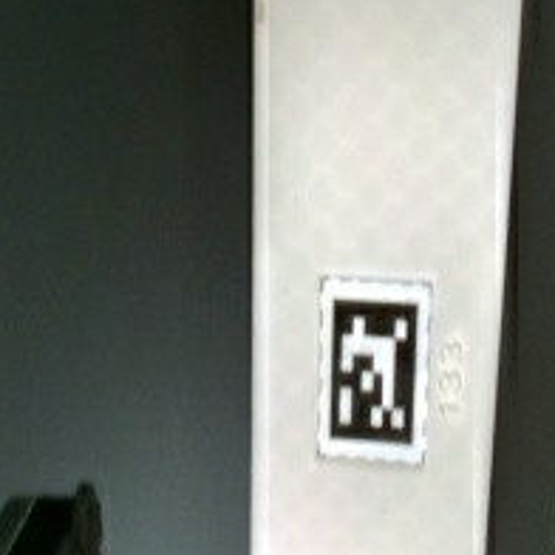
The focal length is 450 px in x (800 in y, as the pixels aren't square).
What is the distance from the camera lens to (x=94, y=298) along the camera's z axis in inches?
5.62

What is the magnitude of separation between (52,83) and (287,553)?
10.3cm

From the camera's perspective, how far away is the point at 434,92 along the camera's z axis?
0.100 m

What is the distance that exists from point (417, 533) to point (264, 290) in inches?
2.02

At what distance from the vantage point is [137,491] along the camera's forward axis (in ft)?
0.486

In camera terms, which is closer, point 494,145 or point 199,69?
point 494,145

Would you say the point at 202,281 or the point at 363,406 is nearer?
the point at 363,406

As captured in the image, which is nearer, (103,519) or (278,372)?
(278,372)

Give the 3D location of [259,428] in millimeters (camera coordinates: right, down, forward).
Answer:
(-5, 21, 110)

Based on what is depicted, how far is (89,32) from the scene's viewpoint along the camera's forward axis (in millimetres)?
135

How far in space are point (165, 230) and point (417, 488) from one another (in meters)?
0.084

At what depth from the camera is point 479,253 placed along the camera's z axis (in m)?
0.102

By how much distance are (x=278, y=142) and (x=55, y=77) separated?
7.6 centimetres

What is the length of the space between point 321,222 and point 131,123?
0.214 feet

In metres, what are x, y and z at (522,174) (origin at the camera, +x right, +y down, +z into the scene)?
(0.070, -0.017, 0.126)

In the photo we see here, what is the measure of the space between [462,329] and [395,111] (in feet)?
0.108

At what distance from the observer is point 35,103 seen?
0.453 ft

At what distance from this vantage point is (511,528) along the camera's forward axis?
137 mm

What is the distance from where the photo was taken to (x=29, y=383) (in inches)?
5.82

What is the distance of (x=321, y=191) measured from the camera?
103 mm

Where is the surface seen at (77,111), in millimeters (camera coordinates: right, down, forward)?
(-60, -28, 137)
